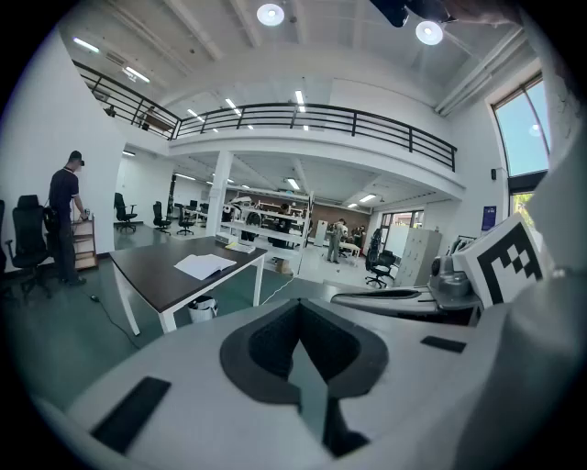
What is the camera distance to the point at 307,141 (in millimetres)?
2401

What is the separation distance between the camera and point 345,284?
10.986 ft

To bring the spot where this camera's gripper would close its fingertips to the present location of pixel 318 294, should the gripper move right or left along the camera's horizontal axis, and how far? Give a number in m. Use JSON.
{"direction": "right", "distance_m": 0.405}

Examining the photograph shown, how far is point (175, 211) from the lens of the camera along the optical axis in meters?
4.89

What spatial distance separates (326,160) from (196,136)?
347.0cm

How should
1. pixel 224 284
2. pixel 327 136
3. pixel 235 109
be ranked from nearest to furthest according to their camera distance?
pixel 224 284, pixel 327 136, pixel 235 109

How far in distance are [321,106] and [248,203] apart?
8.727 ft

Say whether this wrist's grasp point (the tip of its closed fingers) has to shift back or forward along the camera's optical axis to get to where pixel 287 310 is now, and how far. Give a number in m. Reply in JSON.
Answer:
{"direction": "back", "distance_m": 0.022}

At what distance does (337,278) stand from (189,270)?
3.60m

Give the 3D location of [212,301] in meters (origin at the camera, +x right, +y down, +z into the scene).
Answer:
(-0.819, 0.682, 1.159)

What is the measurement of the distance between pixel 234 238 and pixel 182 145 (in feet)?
13.11

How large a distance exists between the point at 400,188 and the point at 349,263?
3.33m

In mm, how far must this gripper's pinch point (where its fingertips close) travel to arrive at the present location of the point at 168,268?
1006

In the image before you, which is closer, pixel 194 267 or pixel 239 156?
pixel 194 267

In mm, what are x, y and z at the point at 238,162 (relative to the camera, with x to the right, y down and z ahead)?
(-1804, -2245, 3956)

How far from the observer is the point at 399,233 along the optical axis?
478.2 cm

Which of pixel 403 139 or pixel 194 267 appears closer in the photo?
pixel 194 267

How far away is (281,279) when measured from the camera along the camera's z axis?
2.61 m

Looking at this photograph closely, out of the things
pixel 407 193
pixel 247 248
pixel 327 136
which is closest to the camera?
pixel 247 248

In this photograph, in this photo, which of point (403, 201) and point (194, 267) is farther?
point (403, 201)

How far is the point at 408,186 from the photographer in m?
3.13

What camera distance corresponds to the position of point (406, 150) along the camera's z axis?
2222 mm

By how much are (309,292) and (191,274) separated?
2.03 m

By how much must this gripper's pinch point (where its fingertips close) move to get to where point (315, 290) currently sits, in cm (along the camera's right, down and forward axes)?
(37.2, 103.2, 233.8)

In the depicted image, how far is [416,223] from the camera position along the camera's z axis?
3859mm

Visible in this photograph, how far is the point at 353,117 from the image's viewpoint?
91.30 inches

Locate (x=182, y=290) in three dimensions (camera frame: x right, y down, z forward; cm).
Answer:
(-56.6, 29.1, 54.6)
